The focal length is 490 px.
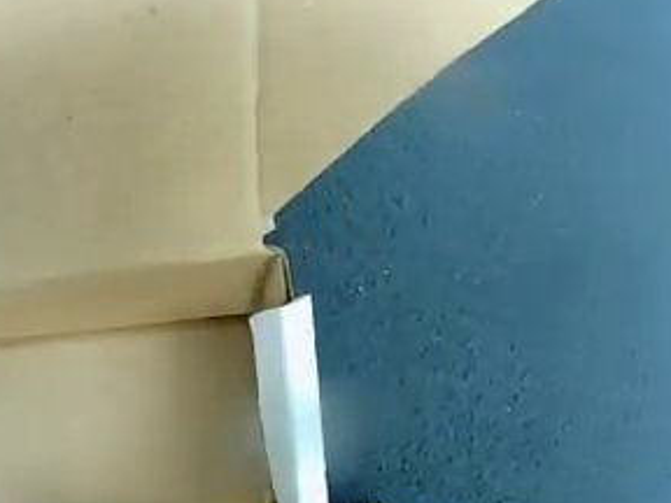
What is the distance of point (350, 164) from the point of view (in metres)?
0.109

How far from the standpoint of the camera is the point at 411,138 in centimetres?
11.3

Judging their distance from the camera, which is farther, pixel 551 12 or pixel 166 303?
pixel 551 12

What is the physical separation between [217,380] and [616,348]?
10.4 centimetres

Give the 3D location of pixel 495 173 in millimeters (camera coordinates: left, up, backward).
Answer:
(-39, 20, -116)

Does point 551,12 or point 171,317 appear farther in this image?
point 551,12

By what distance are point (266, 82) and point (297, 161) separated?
21 mm

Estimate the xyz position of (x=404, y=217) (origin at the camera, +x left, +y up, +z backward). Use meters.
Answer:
(-0.015, 0.008, -0.110)

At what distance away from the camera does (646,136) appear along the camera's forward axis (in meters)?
0.131

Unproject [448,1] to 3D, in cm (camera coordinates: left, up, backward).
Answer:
(-3.1, 7.1, -12.3)

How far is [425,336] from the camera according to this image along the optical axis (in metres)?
0.106

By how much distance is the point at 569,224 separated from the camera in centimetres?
11.9

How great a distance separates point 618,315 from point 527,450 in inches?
1.80

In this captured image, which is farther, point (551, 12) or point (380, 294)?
point (551, 12)

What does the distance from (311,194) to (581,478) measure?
0.331 ft

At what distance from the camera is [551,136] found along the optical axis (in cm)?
12.2

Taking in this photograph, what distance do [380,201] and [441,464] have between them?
0.201ft

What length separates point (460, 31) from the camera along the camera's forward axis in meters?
0.122

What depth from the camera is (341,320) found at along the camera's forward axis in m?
0.103

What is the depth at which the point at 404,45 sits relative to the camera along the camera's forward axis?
4.62 inches
